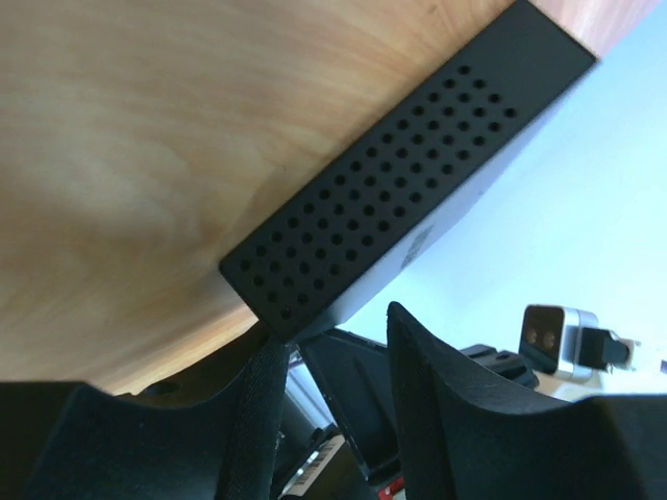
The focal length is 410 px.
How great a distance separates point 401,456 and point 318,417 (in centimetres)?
23.8

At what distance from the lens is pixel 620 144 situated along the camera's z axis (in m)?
0.416

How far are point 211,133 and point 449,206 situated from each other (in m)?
0.070

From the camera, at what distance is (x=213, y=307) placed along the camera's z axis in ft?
0.412

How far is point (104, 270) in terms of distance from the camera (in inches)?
2.58

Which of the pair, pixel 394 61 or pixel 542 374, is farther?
pixel 542 374

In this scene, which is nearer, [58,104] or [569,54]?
[58,104]

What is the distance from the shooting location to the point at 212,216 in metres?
0.077

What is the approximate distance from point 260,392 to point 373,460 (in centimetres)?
13.5

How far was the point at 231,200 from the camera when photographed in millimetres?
78

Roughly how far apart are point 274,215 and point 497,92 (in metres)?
0.059

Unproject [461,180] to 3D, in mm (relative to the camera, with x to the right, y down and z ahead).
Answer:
(27, -16, 92)

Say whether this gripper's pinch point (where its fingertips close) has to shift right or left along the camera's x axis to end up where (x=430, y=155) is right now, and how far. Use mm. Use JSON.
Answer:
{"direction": "right", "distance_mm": 22}

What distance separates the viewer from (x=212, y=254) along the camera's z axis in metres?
0.092

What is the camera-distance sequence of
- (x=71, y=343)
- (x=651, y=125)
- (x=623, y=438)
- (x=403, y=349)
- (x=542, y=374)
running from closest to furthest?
(x=623, y=438)
(x=71, y=343)
(x=403, y=349)
(x=542, y=374)
(x=651, y=125)

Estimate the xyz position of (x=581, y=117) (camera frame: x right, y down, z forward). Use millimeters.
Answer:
(254, -143, 424)

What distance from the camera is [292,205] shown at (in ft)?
0.319

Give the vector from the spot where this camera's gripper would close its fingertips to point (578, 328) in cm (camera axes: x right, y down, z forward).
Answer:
(13.5, 2.2, 7.7)

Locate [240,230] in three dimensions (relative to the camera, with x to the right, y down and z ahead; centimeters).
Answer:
(-2.3, -0.5, 9.3)

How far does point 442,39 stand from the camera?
0.089 m

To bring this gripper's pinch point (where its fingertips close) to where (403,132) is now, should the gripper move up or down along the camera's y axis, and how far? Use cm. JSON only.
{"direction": "up", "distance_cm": 4.8}

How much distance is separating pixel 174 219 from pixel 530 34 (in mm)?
88

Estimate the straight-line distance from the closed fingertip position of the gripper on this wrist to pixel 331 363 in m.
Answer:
0.072

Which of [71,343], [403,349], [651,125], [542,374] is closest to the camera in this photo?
[71,343]

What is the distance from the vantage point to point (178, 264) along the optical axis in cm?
8.4

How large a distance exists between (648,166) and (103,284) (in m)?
0.502

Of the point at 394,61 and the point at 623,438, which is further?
the point at 394,61
